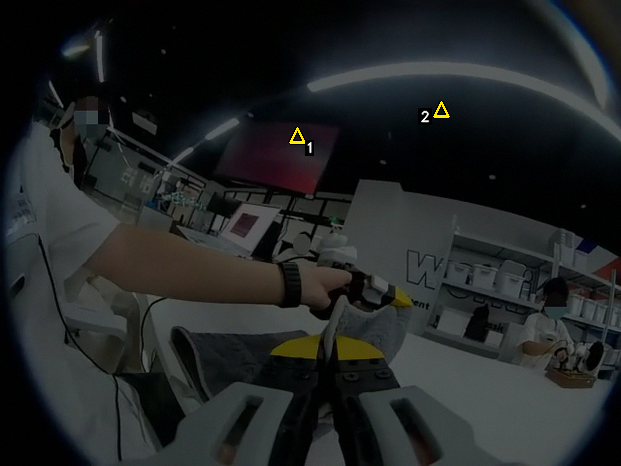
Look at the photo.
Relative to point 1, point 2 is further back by 74cm.
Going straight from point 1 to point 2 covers 184cm.
